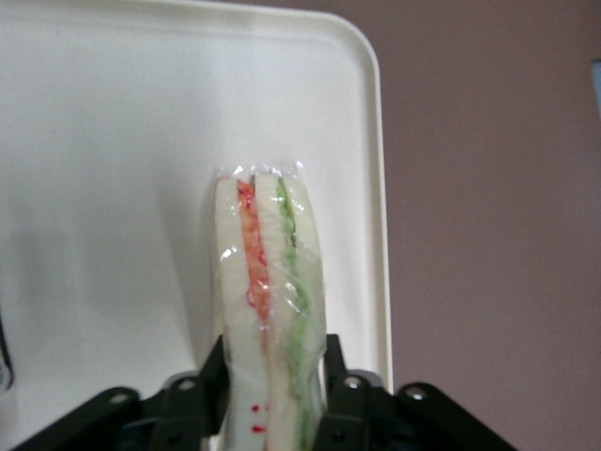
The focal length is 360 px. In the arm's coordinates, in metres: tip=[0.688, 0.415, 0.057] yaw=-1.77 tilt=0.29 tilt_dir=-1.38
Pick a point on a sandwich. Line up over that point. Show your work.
Sandwich: at (268, 306)
Going straight down, the gripper lands at: (281, 350)
Offset right in the picture ≈ -0.008 m
Offset up in the picture ≈ 0.023 m
Picture right, in the arm's axes = (cos(yaw), sin(yaw)) = (cos(-1.77), sin(-1.77)) = (-0.198, -0.980)
Picture up, in the arm's axes = (-sin(yaw), cos(yaw)) = (0.980, -0.198)
Move = offset right * picture right + offset up * picture up = -0.008 * (-0.198, -0.980) + 0.023 * (0.980, -0.198) = (0.024, 0.003) m
Goal = tip + move = (0.688, 0.415) + (0.024, 0.003) = (0.712, 0.418) m
Length of the move = sqrt(0.024^2 + 0.003^2) = 0.024 m
Lined up already (within 0.02 m)? 0.024 >= 0.02, so no
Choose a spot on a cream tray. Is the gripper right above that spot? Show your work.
Cream tray: at (113, 141)
Going straight down, the gripper lands at: (281, 350)
Offset right in the picture ≈ -0.077 m
Offset up in the picture ≈ 0.100 m
Picture right, in the arm's axes = (cos(yaw), sin(yaw)) = (cos(-1.77), sin(-1.77)) = (-0.198, -0.980)
Picture up, in the arm's axes = (-sin(yaw), cos(yaw)) = (0.980, -0.198)
Move = offset right * picture right + offset up * picture up = -0.077 * (-0.198, -0.980) + 0.100 * (0.980, -0.198) = (0.113, 0.056) m
Goal = tip + move = (0.688, 0.415) + (0.113, 0.056) = (0.801, 0.471) m
Length of the move = sqrt(0.113^2 + 0.056^2) = 0.126 m
Lined up (within 0.02 m)? 0.126 >= 0.02, so no
